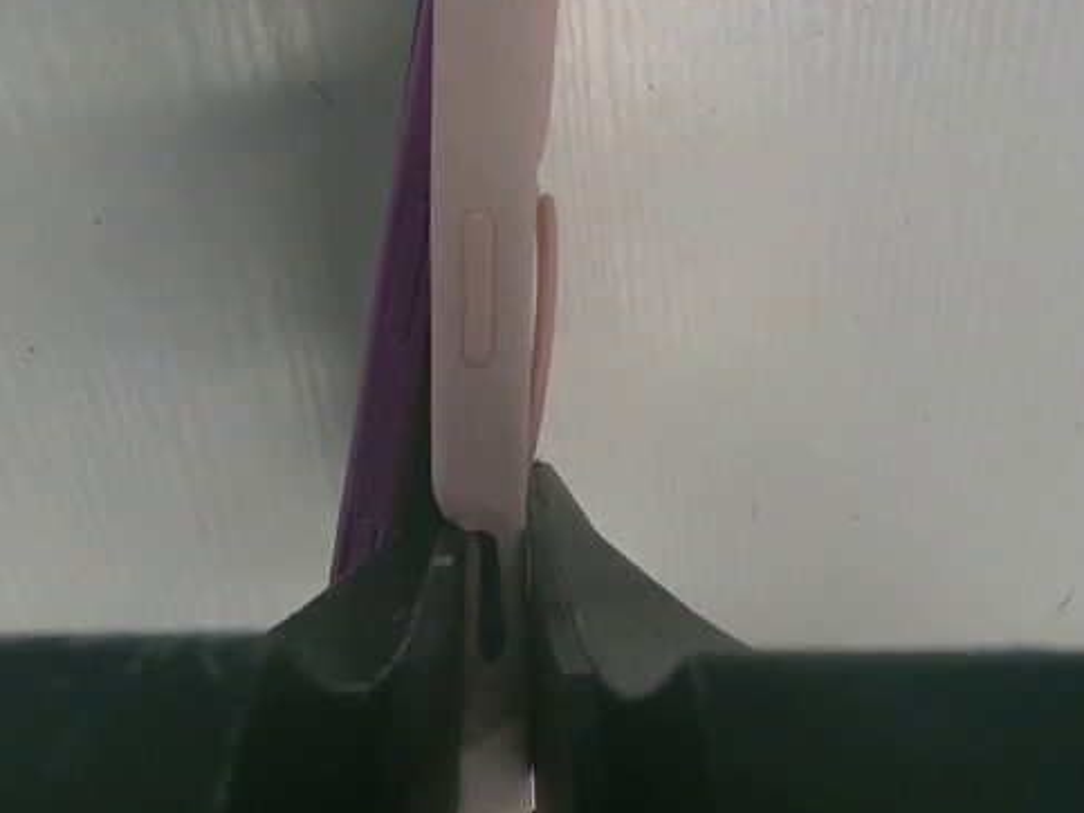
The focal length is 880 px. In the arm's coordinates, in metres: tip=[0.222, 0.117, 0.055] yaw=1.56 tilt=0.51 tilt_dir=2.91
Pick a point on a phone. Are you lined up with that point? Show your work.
Phone: pixel (497, 167)
Going straight down, the gripper lands at: (495, 483)
Offset right in the image ≈ -0.004 m
Offset up in the image ≈ 0.058 m
Image right, in the arm's axes = (cos(yaw), sin(yaw)) = (cos(1.56), sin(1.56)) = (0.011, 1.000)
Image up, in the arm's axes = (-sin(yaw), cos(yaw)) = (-1.000, 0.011)
Move = offset right × image right + offset up × image up = -0.004 × (0.011, 1.000) + 0.058 × (-1.000, 0.011) = (-0.058, -0.003) m
Target = tip + move = (0.222, 0.117) + (-0.058, -0.003) = (0.164, 0.114) m
Distance to move = √((-0.058)² + (-0.003)²) = 0.058 m
Lined up (within 0.02 m)? 0.058 ≥ 0.02, so no
